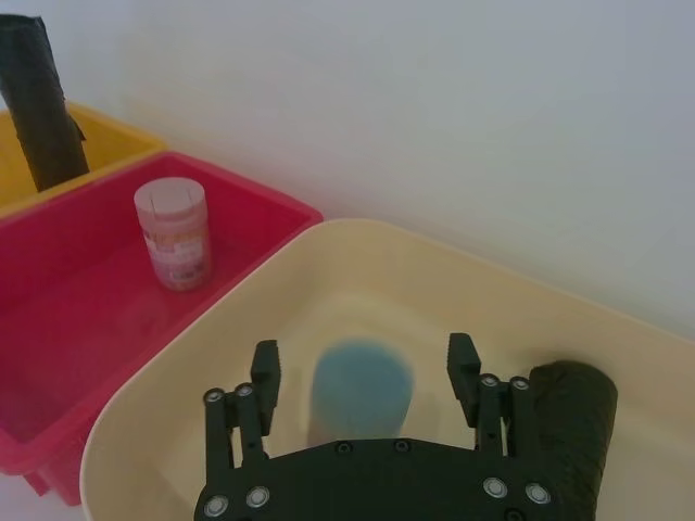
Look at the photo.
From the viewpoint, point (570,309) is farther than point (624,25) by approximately 0.058 meters.
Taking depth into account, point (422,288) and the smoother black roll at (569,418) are 0.129 meters apart.
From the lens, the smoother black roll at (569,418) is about 0.250 meters away.
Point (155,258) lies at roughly 0.323 meters from the camera.
